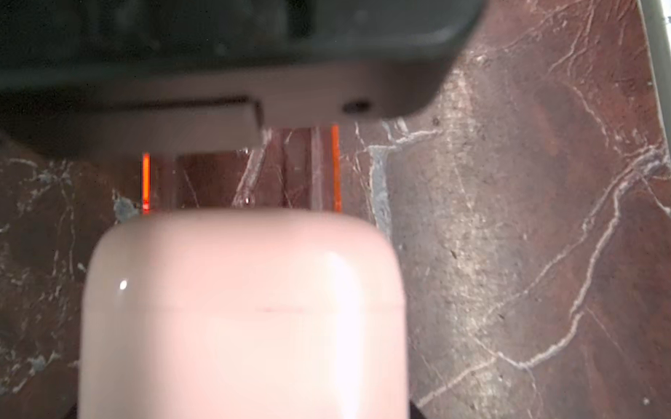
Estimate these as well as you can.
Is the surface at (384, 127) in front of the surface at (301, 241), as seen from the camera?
No
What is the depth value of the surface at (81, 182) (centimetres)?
The depth is 15.0 centimetres.
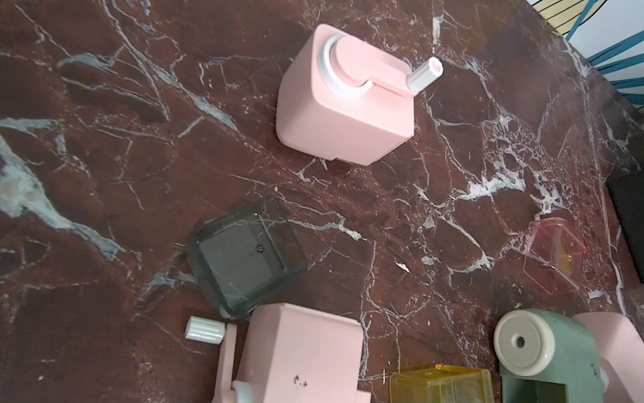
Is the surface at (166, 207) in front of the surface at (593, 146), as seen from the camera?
Yes
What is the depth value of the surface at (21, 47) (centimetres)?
The depth is 20.3 centimetres.
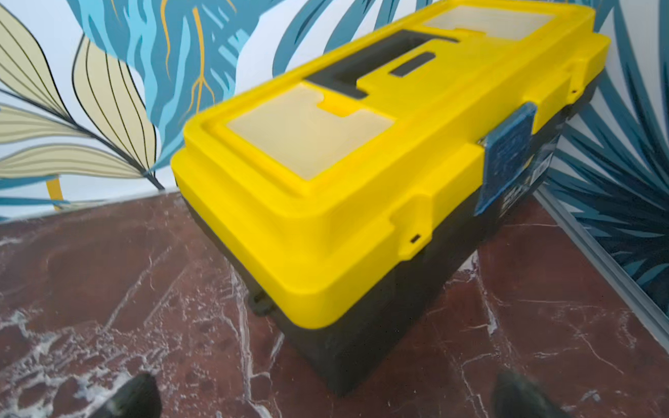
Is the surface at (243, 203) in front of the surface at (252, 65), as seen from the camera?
Yes
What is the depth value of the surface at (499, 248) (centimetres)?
The depth is 35.5 centimetres.
